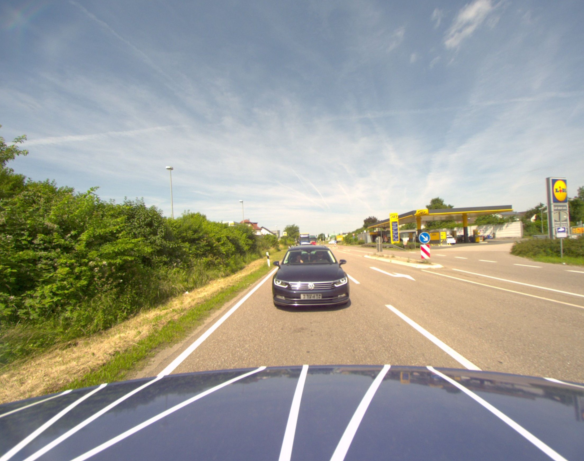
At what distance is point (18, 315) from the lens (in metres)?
5.45

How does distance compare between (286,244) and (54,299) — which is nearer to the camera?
(54,299)

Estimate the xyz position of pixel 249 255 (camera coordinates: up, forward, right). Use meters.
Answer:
(-2.32, 22.18, -3.86)

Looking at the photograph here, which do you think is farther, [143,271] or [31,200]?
[143,271]

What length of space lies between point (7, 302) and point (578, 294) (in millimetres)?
13858

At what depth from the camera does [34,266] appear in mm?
5948

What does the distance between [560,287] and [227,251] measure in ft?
52.9

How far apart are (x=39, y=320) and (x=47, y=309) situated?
80cm

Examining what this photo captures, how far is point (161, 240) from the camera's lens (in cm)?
1082

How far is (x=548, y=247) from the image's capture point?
47.6 feet

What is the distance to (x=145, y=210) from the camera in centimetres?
1136

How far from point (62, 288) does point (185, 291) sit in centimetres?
428

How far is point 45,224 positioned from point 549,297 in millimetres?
13584

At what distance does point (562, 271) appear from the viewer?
993 cm

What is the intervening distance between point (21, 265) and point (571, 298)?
522 inches

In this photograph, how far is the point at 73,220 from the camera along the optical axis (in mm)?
6722

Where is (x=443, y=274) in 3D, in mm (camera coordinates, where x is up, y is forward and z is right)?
(-1966, 10262, 6776)

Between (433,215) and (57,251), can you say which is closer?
(57,251)

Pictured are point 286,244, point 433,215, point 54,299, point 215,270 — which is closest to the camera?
point 54,299

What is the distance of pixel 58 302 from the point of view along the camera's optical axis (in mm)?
5770

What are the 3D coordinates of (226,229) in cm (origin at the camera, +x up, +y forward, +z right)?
(-1, 2013, -528)

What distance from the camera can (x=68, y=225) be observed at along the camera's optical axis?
6.83 metres

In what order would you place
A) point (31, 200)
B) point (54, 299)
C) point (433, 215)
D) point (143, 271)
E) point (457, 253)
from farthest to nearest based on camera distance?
point (433, 215), point (457, 253), point (143, 271), point (31, 200), point (54, 299)
